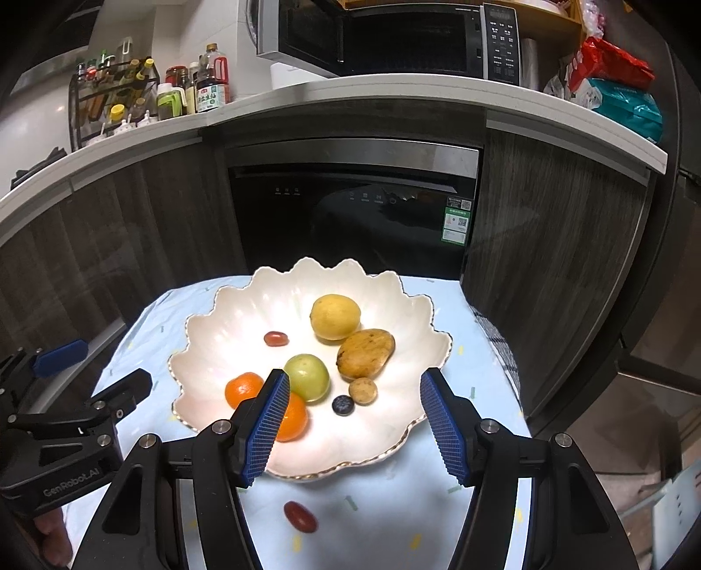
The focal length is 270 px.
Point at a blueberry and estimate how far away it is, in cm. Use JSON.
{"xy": [341, 404], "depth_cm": 24.7}
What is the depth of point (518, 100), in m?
0.242
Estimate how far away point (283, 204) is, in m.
0.573
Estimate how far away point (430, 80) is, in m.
0.282
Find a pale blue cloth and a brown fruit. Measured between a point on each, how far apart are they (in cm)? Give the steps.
Pale blue cloth: pixel (393, 513), depth ~ 17.3 cm
Brown fruit: pixel (363, 353), depth ~ 26.8 cm
Difference across the image ~ 12.7 cm
Depth difference = 26.8 - 17.3 = 9.5 cm
Total distance = sqrt(difference across the image**2 + depth difference**2) = sqrt(12.7**2 + 9.5**2) = 15.9 cm
